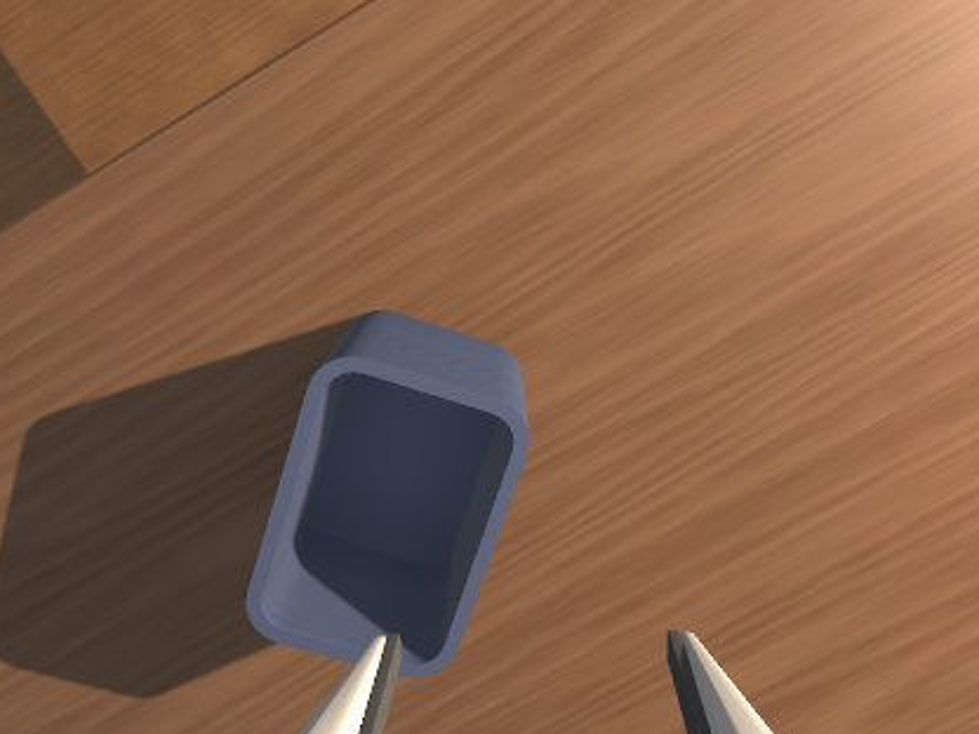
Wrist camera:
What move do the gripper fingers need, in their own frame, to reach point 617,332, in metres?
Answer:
Right: 0.037m, up: 0.009m, forward: 0.243m
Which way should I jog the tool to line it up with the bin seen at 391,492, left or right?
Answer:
Left
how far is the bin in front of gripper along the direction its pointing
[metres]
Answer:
Approx. 0.237m
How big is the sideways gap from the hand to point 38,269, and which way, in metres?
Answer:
Left: 0.201m
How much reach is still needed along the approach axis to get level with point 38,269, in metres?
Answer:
Approx. 0.233m
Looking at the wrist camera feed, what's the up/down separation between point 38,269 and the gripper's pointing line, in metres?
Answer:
Up: 0.039m
